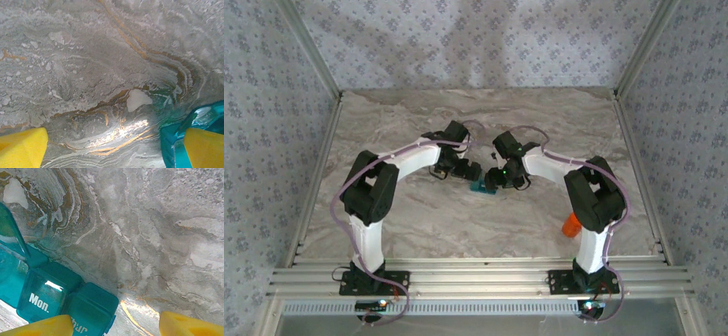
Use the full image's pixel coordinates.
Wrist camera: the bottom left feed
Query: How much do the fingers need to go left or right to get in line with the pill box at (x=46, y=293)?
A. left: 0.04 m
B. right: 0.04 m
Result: A
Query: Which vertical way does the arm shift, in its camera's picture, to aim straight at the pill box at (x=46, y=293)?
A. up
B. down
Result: A
